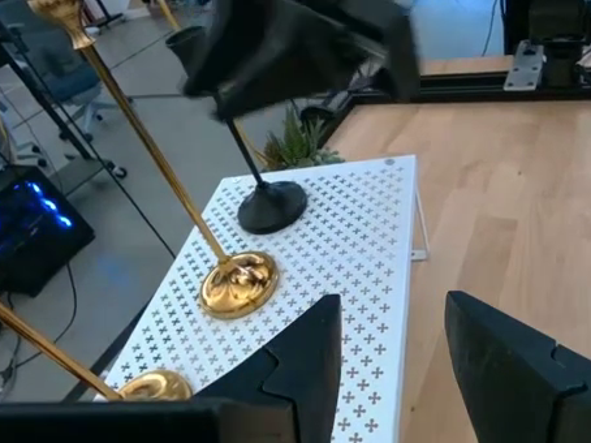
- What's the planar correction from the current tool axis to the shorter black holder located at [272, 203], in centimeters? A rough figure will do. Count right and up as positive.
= (-8, -5)
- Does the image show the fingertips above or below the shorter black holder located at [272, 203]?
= below
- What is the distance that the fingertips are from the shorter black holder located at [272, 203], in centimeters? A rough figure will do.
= 30
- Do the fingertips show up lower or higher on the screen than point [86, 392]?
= higher
